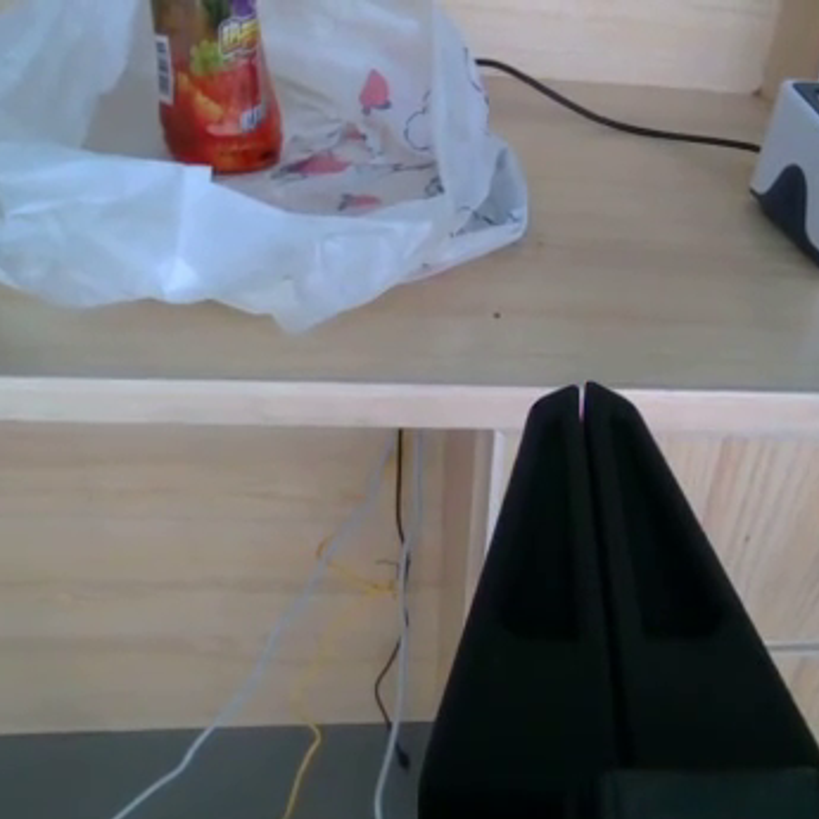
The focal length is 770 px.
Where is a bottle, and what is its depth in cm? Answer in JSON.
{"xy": [219, 108], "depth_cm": 40.3}
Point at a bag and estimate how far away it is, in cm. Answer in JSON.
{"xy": [96, 224], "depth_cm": 24.2}
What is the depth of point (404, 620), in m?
1.04
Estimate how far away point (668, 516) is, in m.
0.09
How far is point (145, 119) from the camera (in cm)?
42.0
